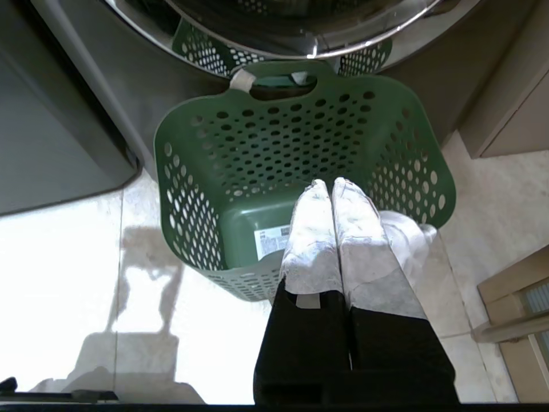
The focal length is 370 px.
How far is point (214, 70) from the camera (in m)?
0.513
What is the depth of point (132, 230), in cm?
77.4
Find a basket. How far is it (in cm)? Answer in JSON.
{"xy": [243, 147], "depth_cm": 64.6}
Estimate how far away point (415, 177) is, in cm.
58.6
